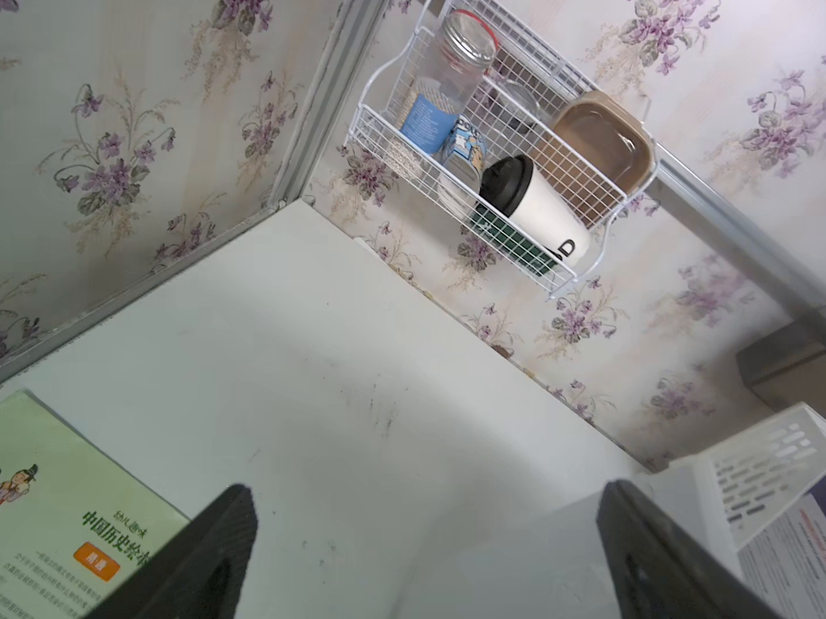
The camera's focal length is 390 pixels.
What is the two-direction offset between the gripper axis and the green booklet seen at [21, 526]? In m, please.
0.277 m left, 0.169 m down
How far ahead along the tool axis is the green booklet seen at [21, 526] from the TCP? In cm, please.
approx. 10.1 cm
